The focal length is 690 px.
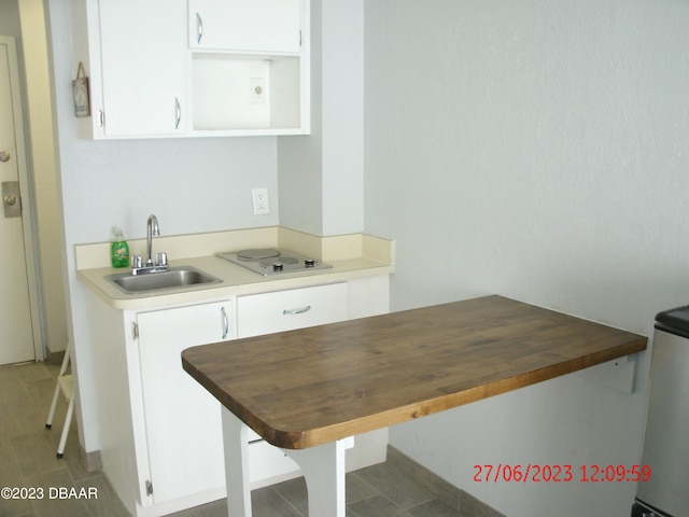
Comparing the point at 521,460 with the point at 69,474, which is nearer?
the point at 521,460

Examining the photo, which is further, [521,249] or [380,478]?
[380,478]

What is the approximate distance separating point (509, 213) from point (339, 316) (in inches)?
36.2

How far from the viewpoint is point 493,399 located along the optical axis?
2.57 metres

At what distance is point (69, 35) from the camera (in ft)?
9.19

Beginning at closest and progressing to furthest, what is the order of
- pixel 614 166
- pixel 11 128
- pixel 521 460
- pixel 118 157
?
pixel 614 166, pixel 521 460, pixel 118 157, pixel 11 128

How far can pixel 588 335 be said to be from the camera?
2.01 m

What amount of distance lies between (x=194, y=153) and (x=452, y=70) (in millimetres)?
1289

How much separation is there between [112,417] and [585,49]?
227 centimetres

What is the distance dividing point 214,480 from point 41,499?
2.40 feet

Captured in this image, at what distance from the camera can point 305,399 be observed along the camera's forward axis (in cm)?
156

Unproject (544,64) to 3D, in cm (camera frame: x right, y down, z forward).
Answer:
(65, -63, 222)

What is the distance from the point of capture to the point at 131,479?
8.91 feet

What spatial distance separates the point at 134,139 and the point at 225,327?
0.97 meters

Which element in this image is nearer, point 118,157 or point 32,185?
point 118,157

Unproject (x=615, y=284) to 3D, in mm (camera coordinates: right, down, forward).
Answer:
(813, 79, 2062)

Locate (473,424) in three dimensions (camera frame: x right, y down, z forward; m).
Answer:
(0.50, 0.65, 2.67)

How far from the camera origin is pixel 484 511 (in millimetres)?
2641

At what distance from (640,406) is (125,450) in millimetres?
1919

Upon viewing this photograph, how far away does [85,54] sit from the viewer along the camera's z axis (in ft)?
8.69

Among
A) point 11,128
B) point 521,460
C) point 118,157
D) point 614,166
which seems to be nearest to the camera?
point 614,166

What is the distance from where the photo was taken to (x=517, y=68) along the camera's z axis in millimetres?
2320

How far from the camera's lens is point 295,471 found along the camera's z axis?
119 inches
